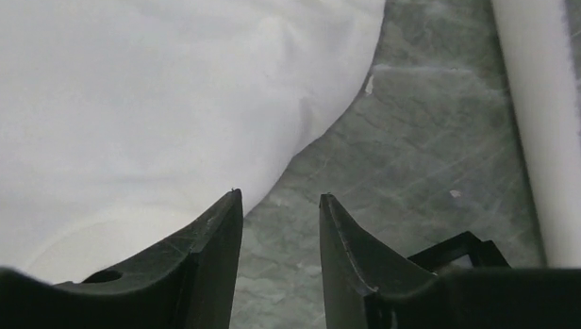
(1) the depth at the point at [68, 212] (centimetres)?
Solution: 19.4 centimetres from the camera.
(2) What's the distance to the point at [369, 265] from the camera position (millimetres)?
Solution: Roughly 81 millimetres.
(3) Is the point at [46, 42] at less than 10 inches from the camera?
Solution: Yes.
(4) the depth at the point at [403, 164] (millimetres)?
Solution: Its depth is about 206 millimetres.
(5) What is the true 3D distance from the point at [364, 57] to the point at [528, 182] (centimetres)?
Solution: 11.7 centimetres or so.
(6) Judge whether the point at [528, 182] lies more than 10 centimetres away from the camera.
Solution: Yes.
